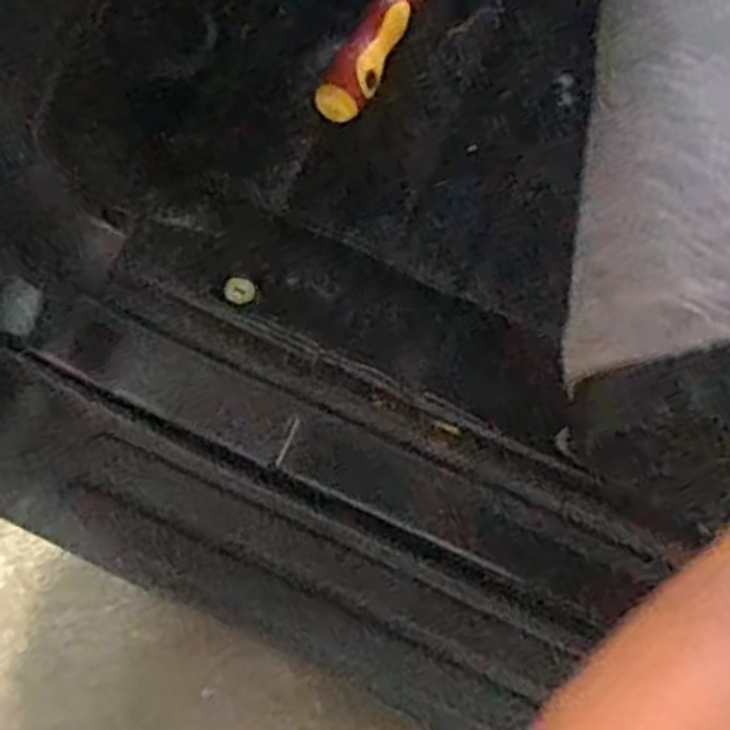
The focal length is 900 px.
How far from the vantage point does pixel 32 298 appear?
557 mm

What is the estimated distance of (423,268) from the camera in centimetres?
54.4

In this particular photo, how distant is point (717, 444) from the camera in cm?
47.6

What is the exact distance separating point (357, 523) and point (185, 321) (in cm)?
18.4

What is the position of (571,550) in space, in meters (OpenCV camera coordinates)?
(0.126, 0.114, 0.564)

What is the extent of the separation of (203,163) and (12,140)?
0.370ft

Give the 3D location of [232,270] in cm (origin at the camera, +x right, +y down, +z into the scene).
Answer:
(-8.2, -5.8, 54.8)

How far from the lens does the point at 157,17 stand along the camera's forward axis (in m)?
0.571

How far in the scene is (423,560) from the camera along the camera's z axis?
2.042 feet

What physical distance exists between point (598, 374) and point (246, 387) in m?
0.224

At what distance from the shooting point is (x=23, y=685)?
1.096 metres

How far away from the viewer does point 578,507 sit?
1.779 feet

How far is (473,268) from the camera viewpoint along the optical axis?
0.541 meters

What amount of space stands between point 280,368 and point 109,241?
13.0cm

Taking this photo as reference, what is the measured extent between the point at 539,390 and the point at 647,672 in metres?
0.203

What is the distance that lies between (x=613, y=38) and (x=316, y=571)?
0.400 metres

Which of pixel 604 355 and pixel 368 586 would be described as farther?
pixel 368 586

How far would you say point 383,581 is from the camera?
0.639m

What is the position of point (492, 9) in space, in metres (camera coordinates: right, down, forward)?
(0.081, -0.229, 0.584)
